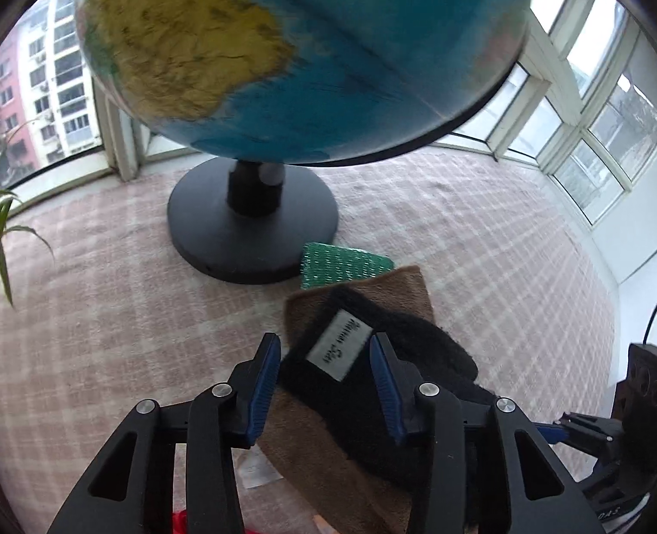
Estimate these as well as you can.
Question: Say the depth of the brown cloth at (x=331, y=471).
A) 33 millimetres B) 121 millimetres C) 63 millimetres
Answer: B)

Question: Say which is more distant from the camera: the green sponge at (x=344, y=265) or the spot at pixel (x=377, y=163).
A) the spot at pixel (x=377, y=163) B) the green sponge at (x=344, y=265)
Answer: A)

Question: Let me know the depth of the glove at (x=345, y=408).
A) 81 millimetres B) 129 millimetres C) 50 millimetres
Answer: B)

